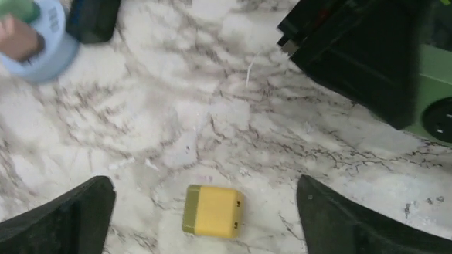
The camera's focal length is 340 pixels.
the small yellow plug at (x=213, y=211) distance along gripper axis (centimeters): 5
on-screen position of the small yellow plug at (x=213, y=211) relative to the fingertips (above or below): below
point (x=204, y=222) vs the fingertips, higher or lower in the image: lower
